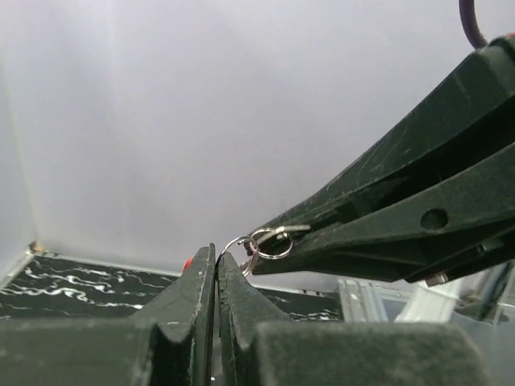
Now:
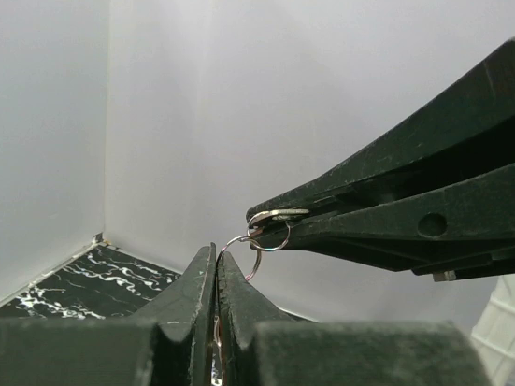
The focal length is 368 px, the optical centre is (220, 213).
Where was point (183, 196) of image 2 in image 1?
[118, 190]
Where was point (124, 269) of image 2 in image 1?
[70, 277]
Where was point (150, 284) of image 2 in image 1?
[102, 288]
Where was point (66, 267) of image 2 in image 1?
[5, 290]
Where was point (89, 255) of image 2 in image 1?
[27, 270]
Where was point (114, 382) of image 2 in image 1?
on the gripper
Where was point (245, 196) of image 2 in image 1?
[183, 181]
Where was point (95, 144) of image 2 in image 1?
[6, 149]
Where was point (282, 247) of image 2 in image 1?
moved
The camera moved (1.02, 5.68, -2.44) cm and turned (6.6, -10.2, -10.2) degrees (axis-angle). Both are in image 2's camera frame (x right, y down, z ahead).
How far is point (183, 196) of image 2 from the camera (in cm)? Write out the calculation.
Same point in image 1: (118, 190)
Lens distortion: small
Corrected for the turn = (118, 190) rotated by (-6.6, 10.2, 10.2) degrees = (188, 221)
Shift in y = 221 - 196 = 25 px
Pixels from centre = 221 - 213 = 8 px
Depth = (focal length * move down - pixels from centre * move ahead) / shift = (368 * 5.68 - 8 * (-2.44)) / 25 = (2090.24 - (-19.52)) / 25 = 2109.76 / 25 = 84.4 cm
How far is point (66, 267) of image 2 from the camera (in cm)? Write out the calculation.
Same point in image 1: (5, 290)
Lens distortion: small
Corrected for the turn = (5, 290) rotated by (-6.6, 10.2, 10.2) degrees = (68, 295)
Shift in y = 295 - 267 = 28 px
Pixels from centre = 295 - 213 = 82 px
Depth = (focal length * move down - pixels from centre * move ahead) / shift = (368 * 5.68 - 82 * (-2.44)) / 28 = (2090.24 - (-200.08)) / 28 = 2290.32 / 28 = 81.8 cm
